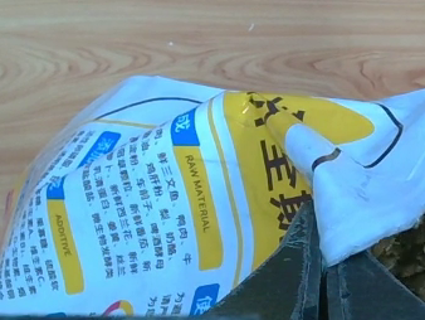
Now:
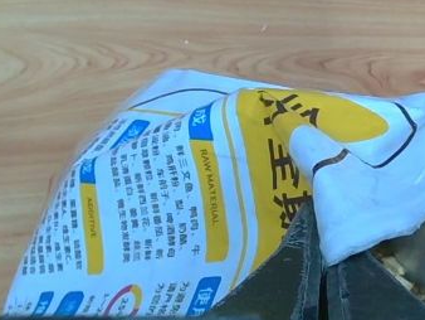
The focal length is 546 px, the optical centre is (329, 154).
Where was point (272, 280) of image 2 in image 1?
on the gripper
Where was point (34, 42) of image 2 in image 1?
[13, 46]
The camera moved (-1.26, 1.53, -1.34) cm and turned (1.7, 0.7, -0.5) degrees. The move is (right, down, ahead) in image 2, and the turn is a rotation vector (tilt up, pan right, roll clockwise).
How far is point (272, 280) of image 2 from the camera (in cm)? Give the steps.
Same point in image 1: it moves with the camera, so can't triangulate
Estimated depth ≈ 9.6 cm
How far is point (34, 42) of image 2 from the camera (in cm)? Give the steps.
Same point in image 1: (13, 46)
Lens distortion: small
Without the rotation = (13, 46) rotated by (-1.7, -0.7, 0.5) degrees = (7, 59)
Disparity in x = 7 − 34 = -27 px
Pixels from centre = 7 − 329 = -322 px
Depth = (focal length × move right − pixels from centre × move ahead) ÷ disparity = (546 × (-1.26) − (-322) × (-1.34)) ÷ (-27) = (-687.96 − 431.48) ÷ (-27) = -1119.44 ÷ (-27) = 41.5 cm
